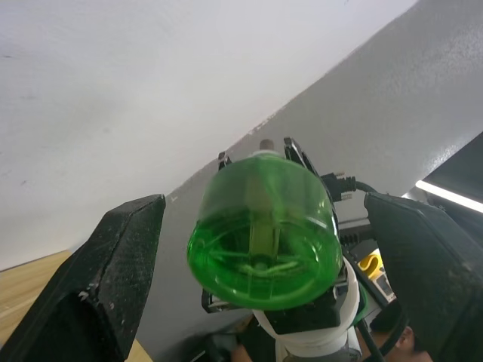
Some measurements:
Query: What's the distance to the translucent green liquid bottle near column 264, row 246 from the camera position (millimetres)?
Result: 86 mm
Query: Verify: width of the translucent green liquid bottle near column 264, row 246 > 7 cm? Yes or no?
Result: no
